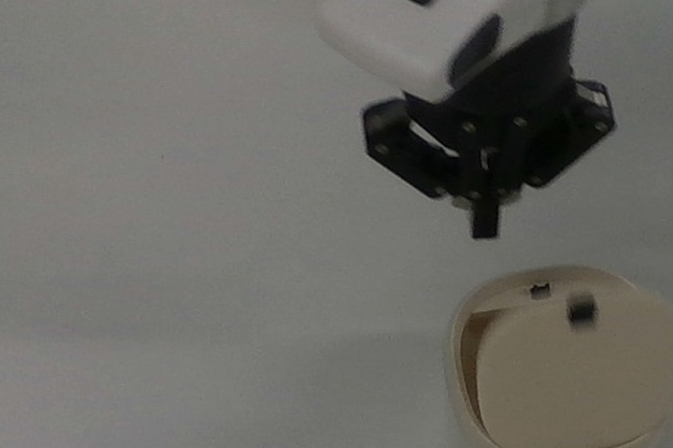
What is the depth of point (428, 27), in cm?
51.2
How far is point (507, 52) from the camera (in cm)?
56.8
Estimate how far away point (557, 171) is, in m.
0.678
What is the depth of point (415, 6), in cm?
51.5
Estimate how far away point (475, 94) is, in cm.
59.0
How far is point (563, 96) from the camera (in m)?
0.634
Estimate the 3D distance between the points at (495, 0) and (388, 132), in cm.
14.1
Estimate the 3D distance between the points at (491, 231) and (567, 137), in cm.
7.7
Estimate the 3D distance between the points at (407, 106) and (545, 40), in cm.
8.7
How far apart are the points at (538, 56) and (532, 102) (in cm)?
2.6
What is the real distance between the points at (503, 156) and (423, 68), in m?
0.149
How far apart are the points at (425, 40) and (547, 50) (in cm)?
8.5
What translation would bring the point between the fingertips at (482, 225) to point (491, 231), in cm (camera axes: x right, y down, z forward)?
0.5, 0.5, -1.2
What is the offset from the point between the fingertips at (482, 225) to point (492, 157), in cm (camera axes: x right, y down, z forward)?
0.5, -3.2, -3.5
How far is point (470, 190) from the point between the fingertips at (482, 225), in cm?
4.9
